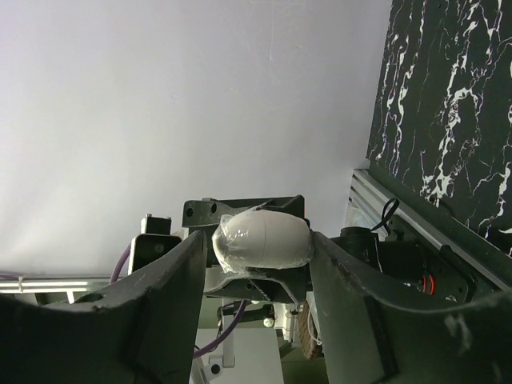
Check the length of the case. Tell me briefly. Around 42 mm long.
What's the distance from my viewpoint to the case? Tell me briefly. 127 mm from the camera.
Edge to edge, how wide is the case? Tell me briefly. Best guess: 25 mm.
